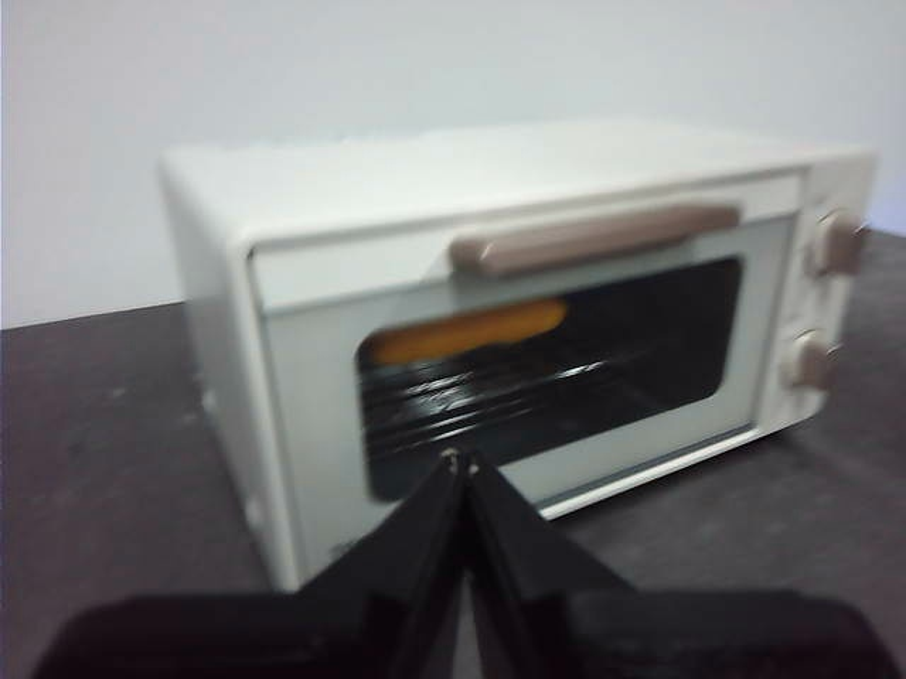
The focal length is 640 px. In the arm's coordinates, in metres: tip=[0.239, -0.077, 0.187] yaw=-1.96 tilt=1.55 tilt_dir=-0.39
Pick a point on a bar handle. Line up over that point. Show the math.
Bar handle: pixel (595, 239)
Spot straight below the gripper: below the image
Error right in the image ≈ 0.051 m
Error up in the image ≈ 0.144 m
Image right, in the arm's axes = (cos(yaw), sin(yaw)) = (cos(-1.96), sin(-1.96)) = (-0.379, -0.925)
Image up, in the arm's axes = (-sin(yaw), cos(yaw)) = (0.925, -0.379)
Move = error right * image right + error up * image up = 0.051 * (-0.379, -0.925) + 0.144 * (0.925, -0.379) = (0.114, -0.102) m
Goal = tip + move = (0.239, -0.077) + (0.114, -0.102) = (0.353, -0.179) m
Distance to move = sqrt(0.114^2 + (-0.102)^2) = 0.153 m
Lined up before the move (within 0.02 m)? 0.153 >= 0.02, so no
